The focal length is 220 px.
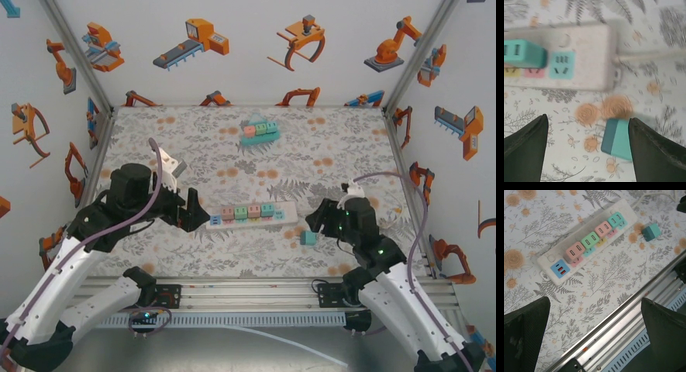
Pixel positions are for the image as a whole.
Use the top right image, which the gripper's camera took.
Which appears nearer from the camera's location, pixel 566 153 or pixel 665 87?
pixel 665 87

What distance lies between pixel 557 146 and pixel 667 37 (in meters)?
0.200

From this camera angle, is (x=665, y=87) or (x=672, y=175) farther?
(x=665, y=87)

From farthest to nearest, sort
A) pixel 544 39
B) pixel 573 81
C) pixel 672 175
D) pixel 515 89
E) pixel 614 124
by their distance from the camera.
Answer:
pixel 515 89, pixel 544 39, pixel 573 81, pixel 614 124, pixel 672 175

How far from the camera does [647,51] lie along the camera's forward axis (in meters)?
0.263

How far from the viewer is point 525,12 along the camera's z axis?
34.2 centimetres

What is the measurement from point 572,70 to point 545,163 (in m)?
0.141

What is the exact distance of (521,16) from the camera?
345 mm

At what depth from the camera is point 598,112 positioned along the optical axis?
0.922 ft

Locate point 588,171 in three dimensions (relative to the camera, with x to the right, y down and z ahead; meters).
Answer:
(-0.009, 0.104, 0.281)

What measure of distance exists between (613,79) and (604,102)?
3.3 centimetres

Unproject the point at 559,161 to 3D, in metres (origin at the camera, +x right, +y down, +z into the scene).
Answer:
(-0.048, 0.096, 0.298)

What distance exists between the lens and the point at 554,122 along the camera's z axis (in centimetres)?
30.6

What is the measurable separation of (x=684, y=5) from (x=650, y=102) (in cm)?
11.7

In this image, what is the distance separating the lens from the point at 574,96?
0.973 feet

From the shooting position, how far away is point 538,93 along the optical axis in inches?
12.62

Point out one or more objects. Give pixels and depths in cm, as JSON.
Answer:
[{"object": "teal plug", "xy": [616, 139], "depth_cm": 24.1}]

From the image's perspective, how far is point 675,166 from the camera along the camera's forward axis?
0.224 ft
